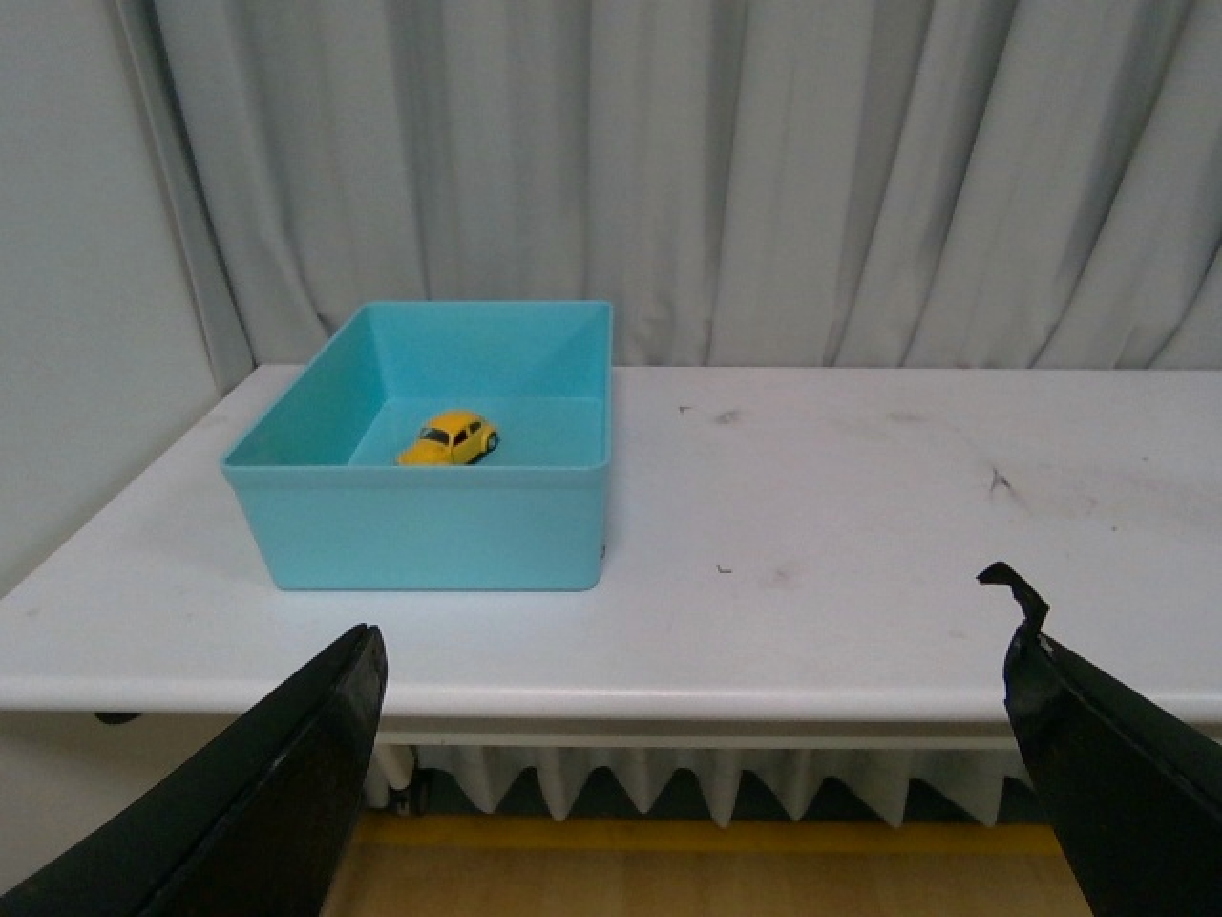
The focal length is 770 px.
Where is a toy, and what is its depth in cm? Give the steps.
Position in the image: (455, 438)
Edge pixels: (416, 438), (496, 435)
Apparent span = √((496 - 416)² + (438 - 435)²) = 80 px
Real span ≈ 7.0 cm
Distance from the camera = focal length × real span / apparent span = 770 × 7.0 / 80 = 67.4 cm
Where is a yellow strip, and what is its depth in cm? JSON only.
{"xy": [579, 830], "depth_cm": 94.3}
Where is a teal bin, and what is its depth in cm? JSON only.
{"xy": [379, 396], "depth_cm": 73.5}
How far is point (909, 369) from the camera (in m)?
0.825
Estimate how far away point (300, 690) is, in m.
0.085
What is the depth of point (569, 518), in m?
0.473
